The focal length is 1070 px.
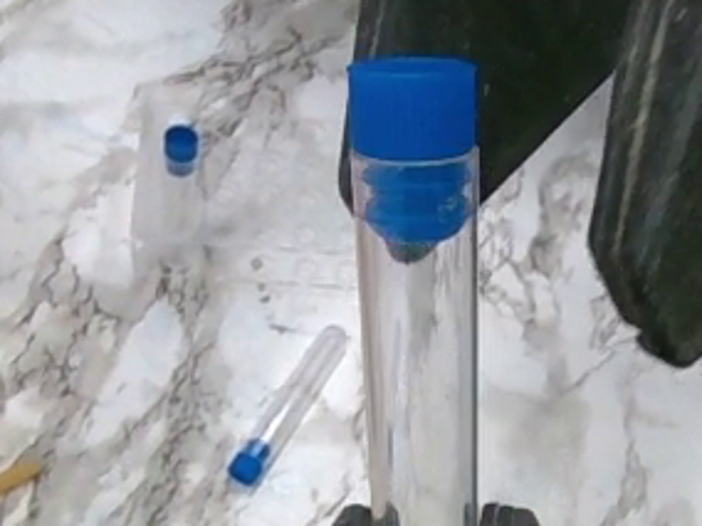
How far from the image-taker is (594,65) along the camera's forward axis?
14.1cm

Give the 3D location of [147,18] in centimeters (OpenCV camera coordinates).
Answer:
(-10.1, -12.3, 58.6)

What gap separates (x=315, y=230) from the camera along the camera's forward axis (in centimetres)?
52.1

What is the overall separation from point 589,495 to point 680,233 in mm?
393

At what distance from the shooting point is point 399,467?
4.74 inches

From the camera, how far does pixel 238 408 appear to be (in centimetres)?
46.3

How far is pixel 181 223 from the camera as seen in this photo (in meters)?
0.487

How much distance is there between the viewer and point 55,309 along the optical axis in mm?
480

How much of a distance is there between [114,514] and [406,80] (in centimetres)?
35.6

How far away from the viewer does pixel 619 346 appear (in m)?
0.504

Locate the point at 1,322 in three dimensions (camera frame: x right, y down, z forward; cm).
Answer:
(-14.5, 2.7, 47.3)

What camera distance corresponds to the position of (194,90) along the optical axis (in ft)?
1.845

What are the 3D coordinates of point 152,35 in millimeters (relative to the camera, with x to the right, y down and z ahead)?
(-98, -113, 580)

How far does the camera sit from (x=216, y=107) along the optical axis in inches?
21.98

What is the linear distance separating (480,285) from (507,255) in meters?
0.024

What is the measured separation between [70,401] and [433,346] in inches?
14.37
